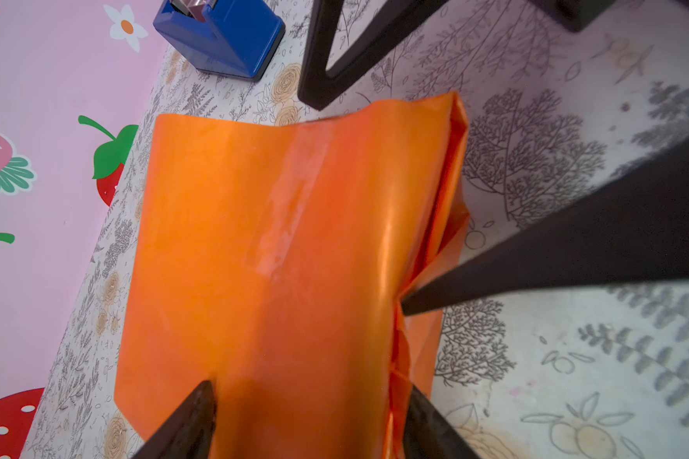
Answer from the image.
If the gripper were to line up with the blue plastic tape dispenser, would it shift left or right?
(1) right (2) left

(2)

Find how much the blue plastic tape dispenser is above or below the end effector axis, per the wrist camera.
(1) 14.1 cm down (2) 14.1 cm up

(2)

How far does the TCP still need to travel forward to reach the level of the glossy bright orange paper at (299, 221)?
(1) 1.4 cm (2) 8.1 cm (3) 4.5 cm (4) 2.5 cm

(4)

aim check on the glossy bright orange paper, tolerance 2 cm
(1) No (2) Yes

(1)

